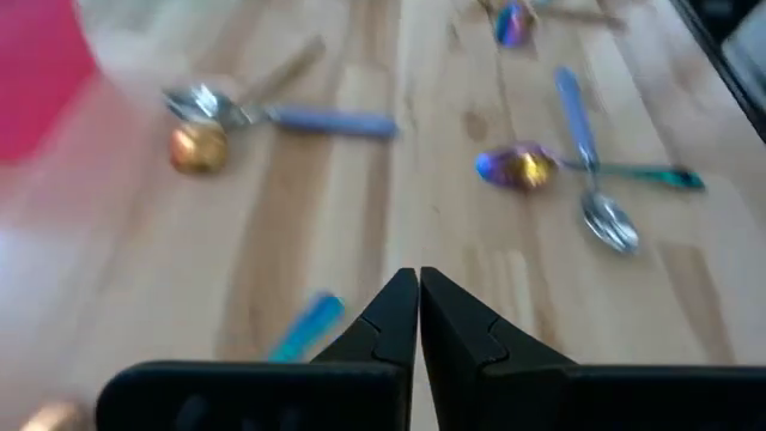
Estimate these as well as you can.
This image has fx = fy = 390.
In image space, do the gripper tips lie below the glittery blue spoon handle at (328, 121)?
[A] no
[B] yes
B
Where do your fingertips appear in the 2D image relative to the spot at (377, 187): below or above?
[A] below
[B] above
A
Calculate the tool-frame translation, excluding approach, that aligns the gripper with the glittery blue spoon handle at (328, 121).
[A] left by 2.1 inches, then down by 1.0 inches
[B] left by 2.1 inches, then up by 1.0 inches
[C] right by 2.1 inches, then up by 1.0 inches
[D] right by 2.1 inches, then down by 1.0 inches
B
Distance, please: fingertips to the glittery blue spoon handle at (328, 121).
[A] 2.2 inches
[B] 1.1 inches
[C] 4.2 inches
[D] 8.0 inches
D
